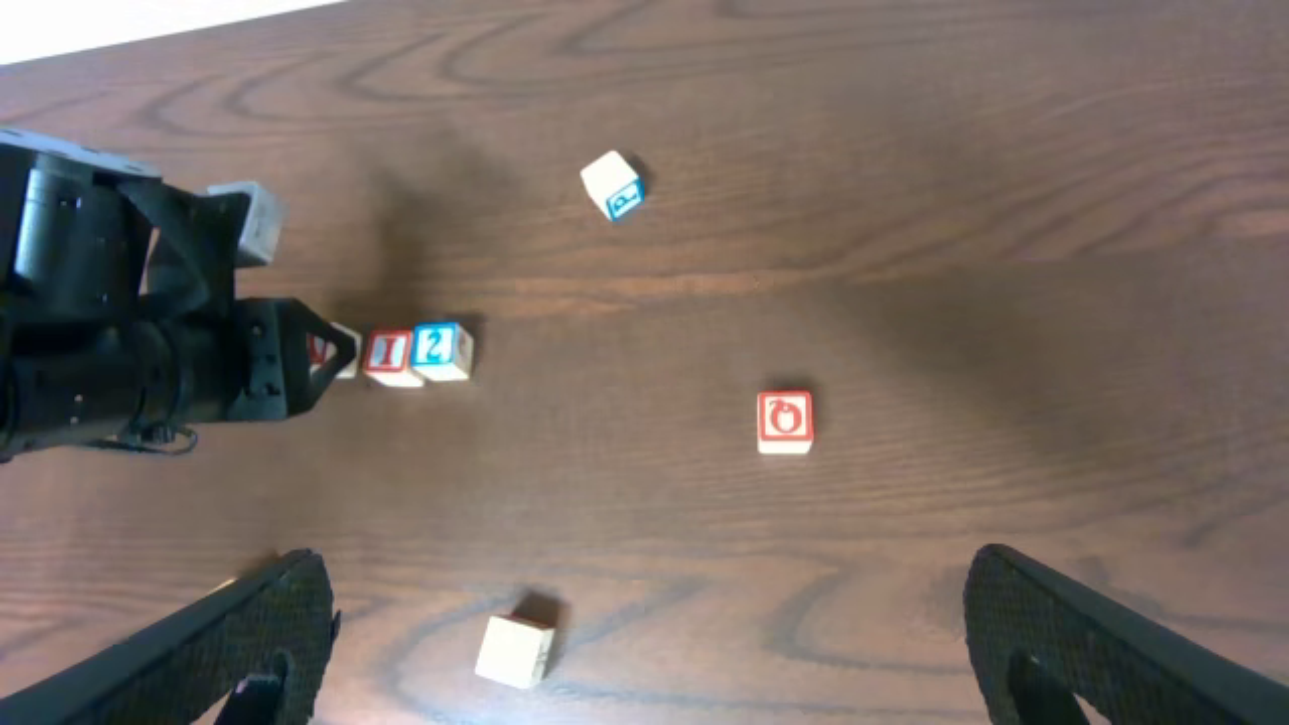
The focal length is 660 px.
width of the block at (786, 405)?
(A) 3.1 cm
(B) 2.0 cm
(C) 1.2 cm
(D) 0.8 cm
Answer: (A) 3.1 cm
